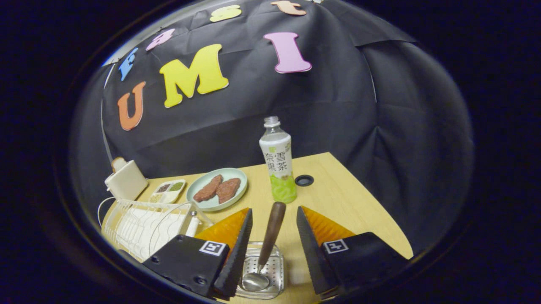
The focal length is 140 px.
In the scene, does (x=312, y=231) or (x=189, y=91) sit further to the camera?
(x=189, y=91)

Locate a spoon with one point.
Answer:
(266,245)

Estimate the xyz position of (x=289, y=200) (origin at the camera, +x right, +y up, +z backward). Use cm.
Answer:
(3.3, -11.6, -28.7)

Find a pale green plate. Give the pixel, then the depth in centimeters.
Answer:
(198, 190), 35.4 centimeters

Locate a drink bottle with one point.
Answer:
[278,160]

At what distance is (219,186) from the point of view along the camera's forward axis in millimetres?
365

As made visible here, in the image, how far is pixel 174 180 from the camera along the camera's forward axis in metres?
0.482

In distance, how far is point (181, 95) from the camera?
0.440 metres

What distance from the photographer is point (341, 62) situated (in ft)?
1.382

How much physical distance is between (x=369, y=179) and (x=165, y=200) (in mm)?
1008

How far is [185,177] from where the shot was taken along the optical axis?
53.6 centimetres

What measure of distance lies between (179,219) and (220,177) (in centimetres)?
21.0

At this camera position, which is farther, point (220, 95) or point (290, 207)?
point (220, 95)

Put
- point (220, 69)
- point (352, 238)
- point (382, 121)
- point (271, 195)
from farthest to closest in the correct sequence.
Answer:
point (382, 121) → point (220, 69) → point (271, 195) → point (352, 238)

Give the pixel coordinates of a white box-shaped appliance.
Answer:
[126,179]

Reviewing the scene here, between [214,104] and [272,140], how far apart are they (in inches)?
16.12

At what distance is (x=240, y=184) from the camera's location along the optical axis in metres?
0.381

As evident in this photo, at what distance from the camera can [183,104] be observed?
0.459 m

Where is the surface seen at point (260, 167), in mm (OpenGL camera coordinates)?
(-52, -50, -498)

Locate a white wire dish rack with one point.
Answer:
(139, 224)

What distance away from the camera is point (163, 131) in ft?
1.594

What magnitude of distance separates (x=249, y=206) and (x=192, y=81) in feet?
1.974
